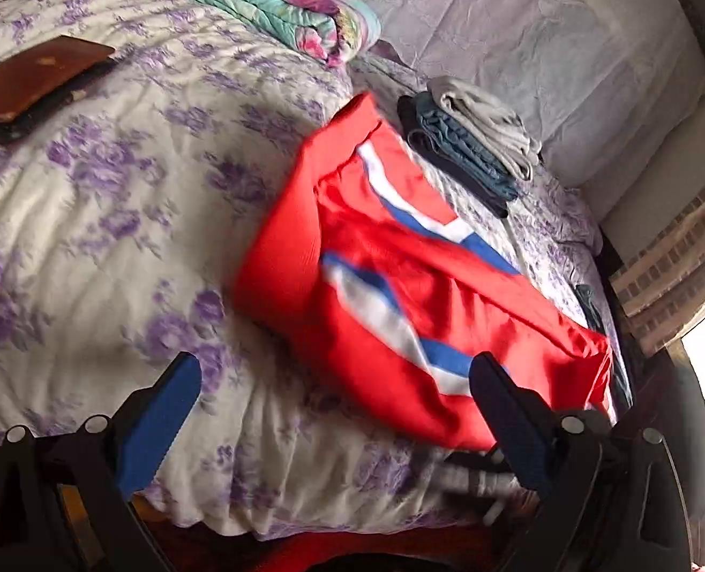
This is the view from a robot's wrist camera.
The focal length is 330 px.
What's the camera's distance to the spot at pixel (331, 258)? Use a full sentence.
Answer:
The camera is separated from the spot at pixel (331, 258) by 187 mm.
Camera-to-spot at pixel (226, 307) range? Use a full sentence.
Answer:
The image puts the spot at pixel (226, 307) at a depth of 142 mm.
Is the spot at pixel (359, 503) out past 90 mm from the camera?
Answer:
Yes
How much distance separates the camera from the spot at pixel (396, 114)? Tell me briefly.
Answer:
The depth of the spot at pixel (396, 114) is 573 mm.
